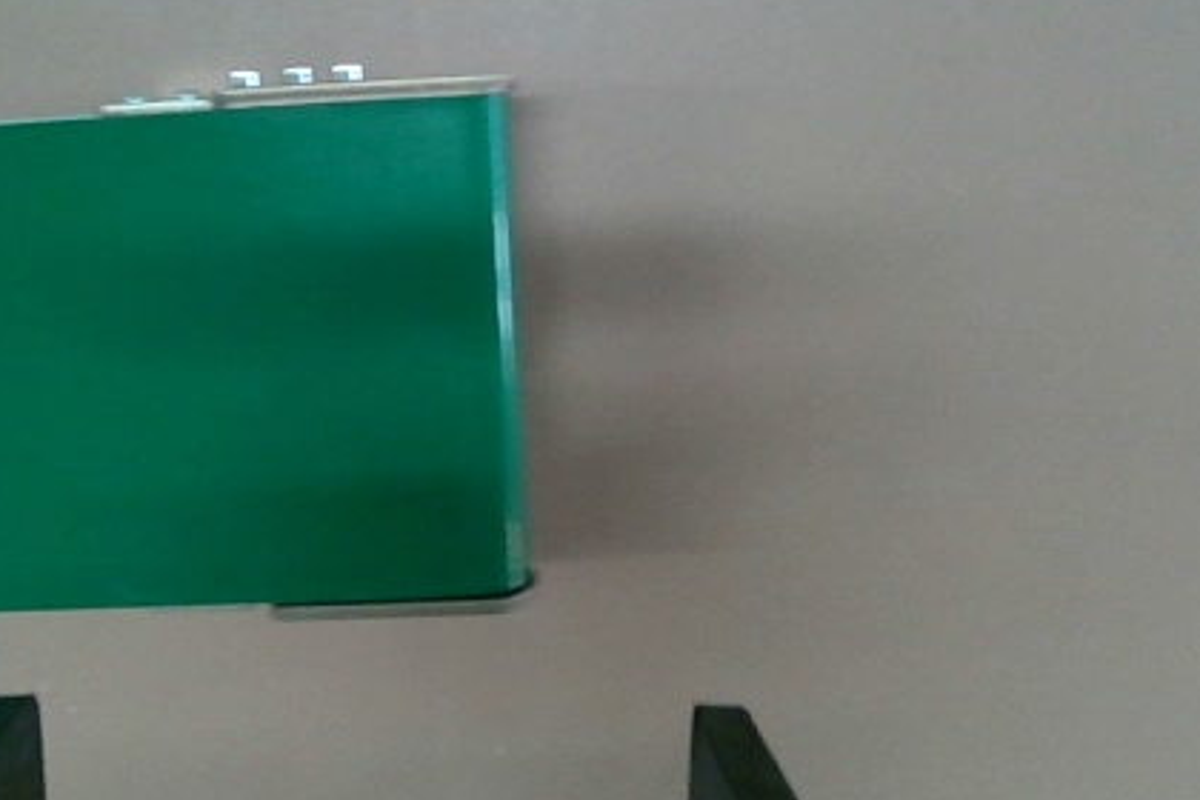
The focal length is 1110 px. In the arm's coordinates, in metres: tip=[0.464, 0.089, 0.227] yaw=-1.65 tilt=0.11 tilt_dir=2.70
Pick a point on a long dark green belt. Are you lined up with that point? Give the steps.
Long dark green belt: at (15, 370)
Going straight down, the gripper lands at: (429, 410)
Offset right in the picture ≈ -0.121 m
Offset up in the picture ≈ 0.013 m
Picture right, in the arm's axes = (cos(yaw), sin(yaw)) = (cos(-1.65), sin(-1.65)) = (-0.079, -0.997)
Picture up, in the arm's axes = (-sin(yaw), cos(yaw)) = (0.997, -0.079)
Move = offset right * picture right + offset up * picture up = -0.121 * (-0.079, -0.997) + 0.013 * (0.997, -0.079) = (0.023, 0.120) m
New position = tip + move = (0.464, 0.089) + (0.023, 0.120) = (0.487, 0.209) m
Distance to move = sqrt(0.023^2 + 0.120^2) = 0.122 m
Lined up (within 0.02 m)? 0.122 >= 0.02, so no
